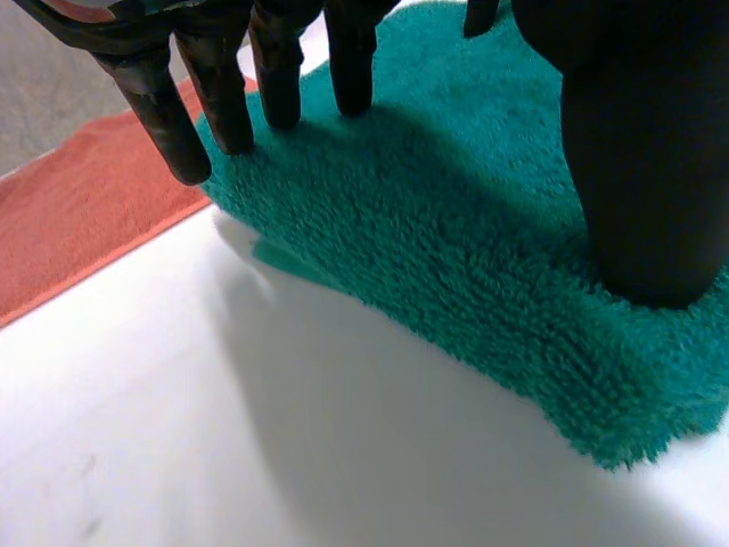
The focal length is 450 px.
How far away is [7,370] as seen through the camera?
0.212 meters

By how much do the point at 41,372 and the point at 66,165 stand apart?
0.910 ft

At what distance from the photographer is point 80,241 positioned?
0.920ft

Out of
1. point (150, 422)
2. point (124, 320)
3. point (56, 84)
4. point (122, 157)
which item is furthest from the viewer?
point (56, 84)

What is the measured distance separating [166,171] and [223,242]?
11.6 centimetres

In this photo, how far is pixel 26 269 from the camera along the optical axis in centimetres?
27.5

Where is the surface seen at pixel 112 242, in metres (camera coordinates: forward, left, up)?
(0.264, 0.151, 0.021)

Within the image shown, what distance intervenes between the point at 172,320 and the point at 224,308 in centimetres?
2.5

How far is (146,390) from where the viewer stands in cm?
18.1

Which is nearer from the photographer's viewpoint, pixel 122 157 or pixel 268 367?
pixel 268 367

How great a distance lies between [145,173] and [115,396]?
0.196m

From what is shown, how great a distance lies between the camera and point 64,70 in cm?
54.4

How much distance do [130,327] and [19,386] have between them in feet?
0.181

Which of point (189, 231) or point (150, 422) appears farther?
point (189, 231)

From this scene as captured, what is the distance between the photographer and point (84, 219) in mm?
303

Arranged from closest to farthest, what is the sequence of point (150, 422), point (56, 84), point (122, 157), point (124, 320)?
point (150, 422)
point (124, 320)
point (122, 157)
point (56, 84)

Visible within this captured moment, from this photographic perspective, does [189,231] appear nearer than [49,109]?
Yes

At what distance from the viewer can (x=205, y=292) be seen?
209 millimetres

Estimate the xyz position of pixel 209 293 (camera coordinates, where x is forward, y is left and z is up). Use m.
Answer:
(0.208, 0.073, -0.008)

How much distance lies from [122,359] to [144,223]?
0.103 meters

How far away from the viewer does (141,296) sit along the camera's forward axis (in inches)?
8.65

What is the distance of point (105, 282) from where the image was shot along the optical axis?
23.8cm

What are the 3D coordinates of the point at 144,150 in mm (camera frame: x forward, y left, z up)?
(363, 181, 103)
